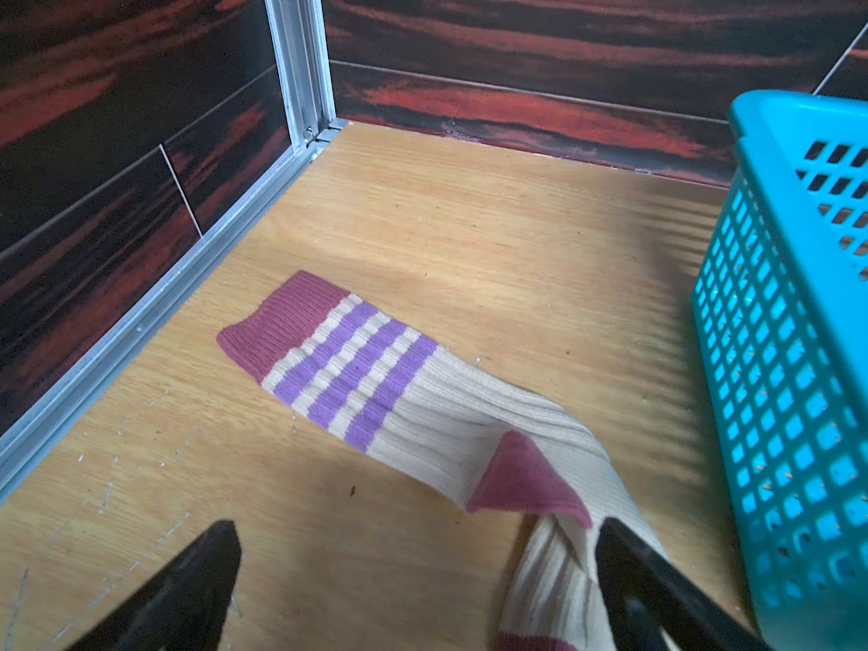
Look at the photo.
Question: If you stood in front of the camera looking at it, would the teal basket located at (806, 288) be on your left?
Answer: yes

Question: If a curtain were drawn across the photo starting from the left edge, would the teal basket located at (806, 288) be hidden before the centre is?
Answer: no

